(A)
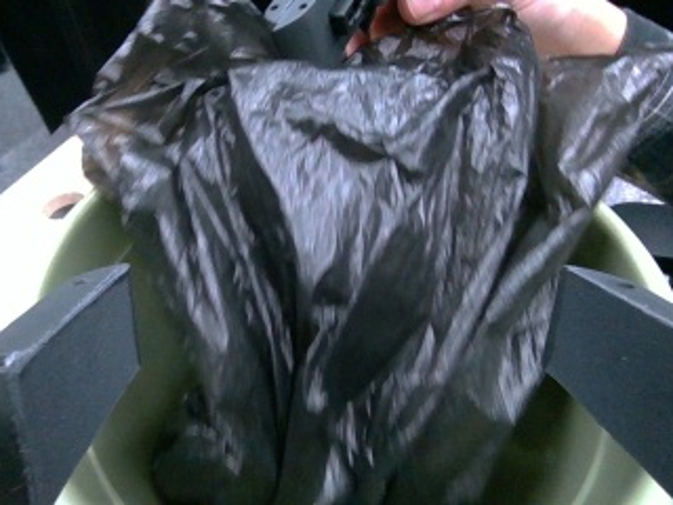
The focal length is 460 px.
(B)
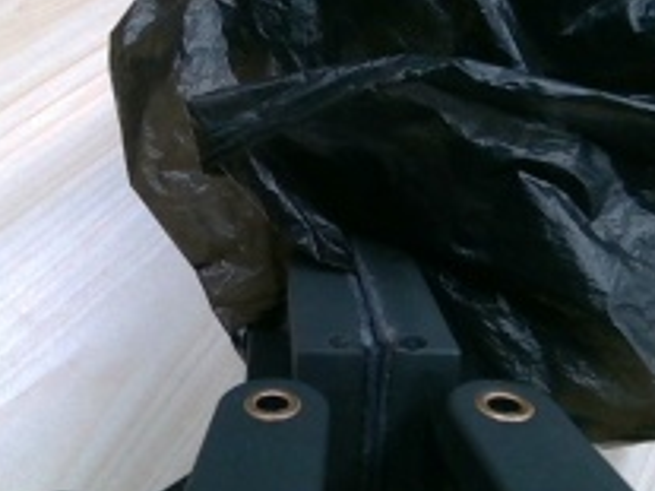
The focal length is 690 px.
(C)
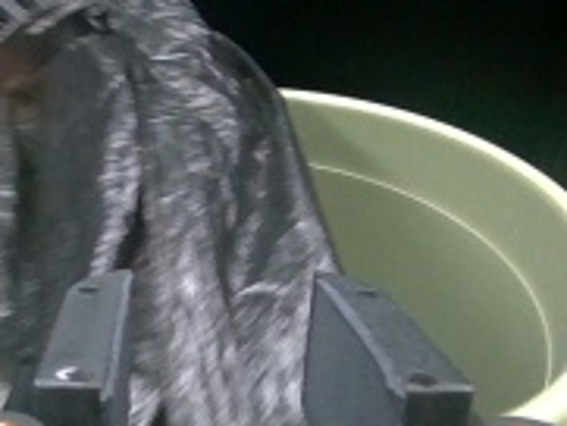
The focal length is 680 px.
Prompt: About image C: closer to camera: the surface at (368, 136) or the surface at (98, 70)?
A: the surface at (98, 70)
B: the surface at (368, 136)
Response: A

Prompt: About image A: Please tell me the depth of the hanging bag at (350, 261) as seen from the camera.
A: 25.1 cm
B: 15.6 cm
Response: B

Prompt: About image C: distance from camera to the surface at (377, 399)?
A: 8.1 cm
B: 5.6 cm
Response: A

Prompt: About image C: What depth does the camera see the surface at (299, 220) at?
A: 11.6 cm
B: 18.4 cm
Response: B

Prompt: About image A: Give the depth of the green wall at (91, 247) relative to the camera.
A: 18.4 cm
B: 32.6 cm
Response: A

